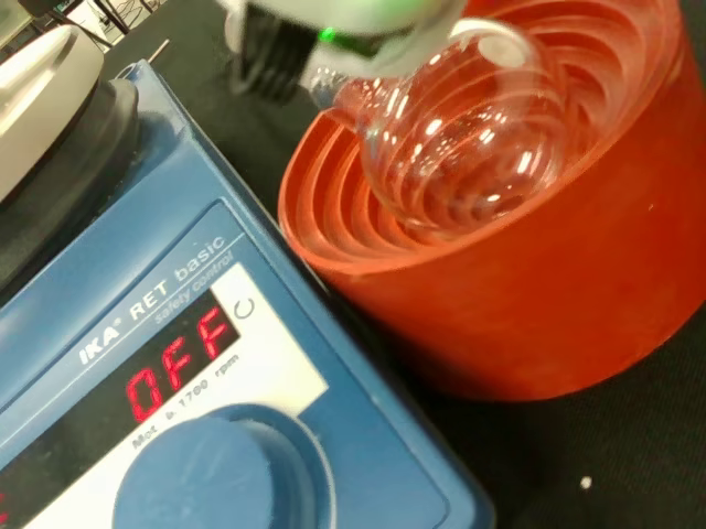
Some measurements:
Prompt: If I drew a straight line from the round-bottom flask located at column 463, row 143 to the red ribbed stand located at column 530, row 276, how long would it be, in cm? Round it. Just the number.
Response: 4

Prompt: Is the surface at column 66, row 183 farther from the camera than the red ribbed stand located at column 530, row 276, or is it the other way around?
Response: surface at column 66, row 183

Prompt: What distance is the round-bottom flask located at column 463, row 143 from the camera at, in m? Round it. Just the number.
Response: 0.15

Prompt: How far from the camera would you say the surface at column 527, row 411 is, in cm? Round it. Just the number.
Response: 14

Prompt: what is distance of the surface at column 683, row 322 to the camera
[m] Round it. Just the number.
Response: 0.14

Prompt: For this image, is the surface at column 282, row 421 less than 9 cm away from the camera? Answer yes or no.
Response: No

